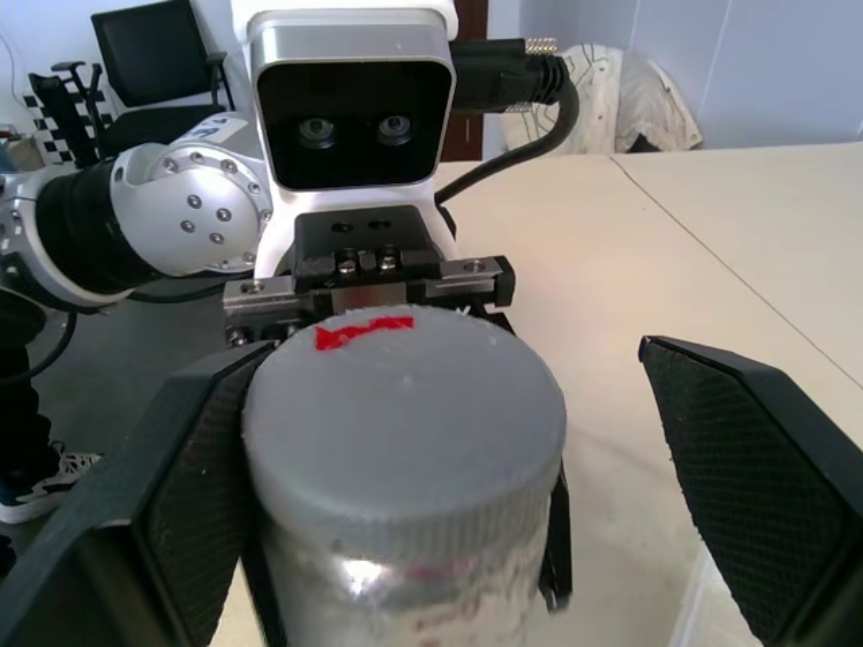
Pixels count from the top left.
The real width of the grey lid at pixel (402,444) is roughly 4.5 centimetres.
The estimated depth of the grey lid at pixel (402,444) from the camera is 7.1 centimetres.
